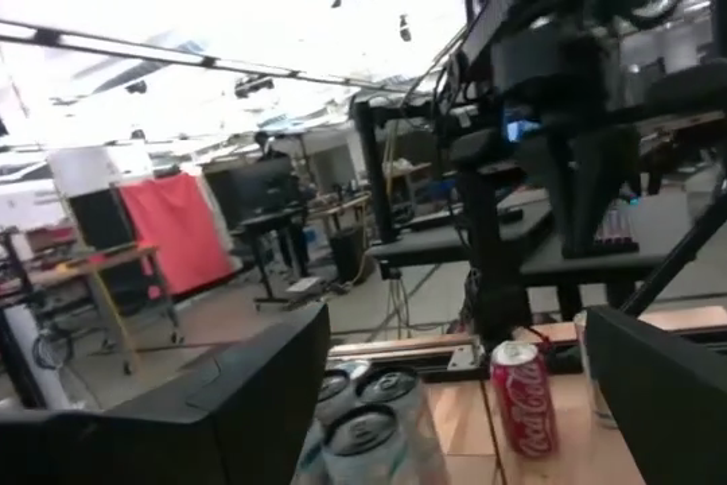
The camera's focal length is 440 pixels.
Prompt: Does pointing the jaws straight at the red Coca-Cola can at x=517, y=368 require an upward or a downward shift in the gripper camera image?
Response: down

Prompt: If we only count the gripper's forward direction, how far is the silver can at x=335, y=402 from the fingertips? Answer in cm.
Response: about 19.3 cm

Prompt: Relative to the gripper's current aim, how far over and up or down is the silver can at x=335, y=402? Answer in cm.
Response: left by 7.8 cm and down by 18.4 cm

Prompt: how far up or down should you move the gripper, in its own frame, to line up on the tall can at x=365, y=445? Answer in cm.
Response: down by 16.0 cm

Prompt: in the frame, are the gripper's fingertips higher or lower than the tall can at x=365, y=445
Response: higher

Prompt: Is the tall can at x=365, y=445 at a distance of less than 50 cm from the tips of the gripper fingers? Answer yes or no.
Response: yes

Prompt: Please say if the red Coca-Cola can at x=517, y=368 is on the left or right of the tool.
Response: right

